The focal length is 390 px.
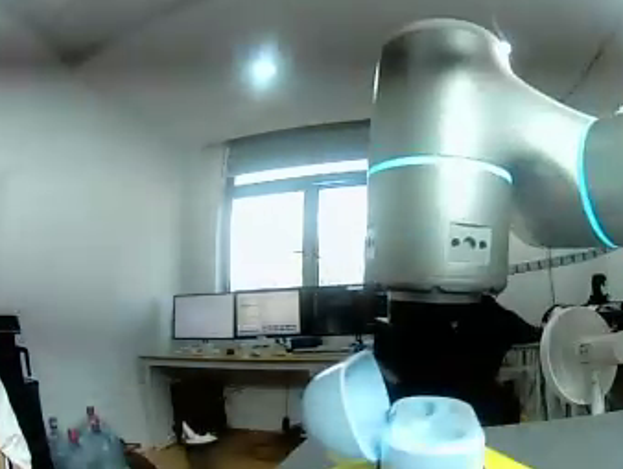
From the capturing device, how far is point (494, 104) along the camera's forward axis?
0.209 metres

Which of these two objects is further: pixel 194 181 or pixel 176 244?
pixel 194 181

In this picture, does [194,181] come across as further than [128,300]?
Yes

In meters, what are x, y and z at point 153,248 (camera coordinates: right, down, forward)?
(-1.269, 0.059, 2.922)

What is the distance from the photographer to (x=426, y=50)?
22.1cm

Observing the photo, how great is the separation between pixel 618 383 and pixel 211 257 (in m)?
3.172

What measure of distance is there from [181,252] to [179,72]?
4.758 feet

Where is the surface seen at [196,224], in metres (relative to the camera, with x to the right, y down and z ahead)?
(-1.045, -0.119, 3.400)

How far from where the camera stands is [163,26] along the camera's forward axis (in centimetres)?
215.4

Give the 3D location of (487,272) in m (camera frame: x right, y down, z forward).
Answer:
(0.100, 0.020, 0.205)

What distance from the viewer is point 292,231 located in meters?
3.338

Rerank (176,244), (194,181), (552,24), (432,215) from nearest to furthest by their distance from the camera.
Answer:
(432,215) < (552,24) < (176,244) < (194,181)

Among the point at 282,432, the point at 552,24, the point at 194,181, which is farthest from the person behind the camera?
the point at 194,181

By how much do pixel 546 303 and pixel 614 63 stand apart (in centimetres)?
190.3

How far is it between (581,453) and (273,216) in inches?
125.05

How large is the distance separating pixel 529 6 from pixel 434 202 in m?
2.384

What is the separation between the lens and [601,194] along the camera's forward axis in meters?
0.186

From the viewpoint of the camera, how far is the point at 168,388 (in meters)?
2.746

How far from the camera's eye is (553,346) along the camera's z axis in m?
0.970

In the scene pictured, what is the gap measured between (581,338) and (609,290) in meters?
1.824

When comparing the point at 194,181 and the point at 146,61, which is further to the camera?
the point at 194,181

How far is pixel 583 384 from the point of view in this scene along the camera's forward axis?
0.892m

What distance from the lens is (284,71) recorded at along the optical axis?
2664 mm
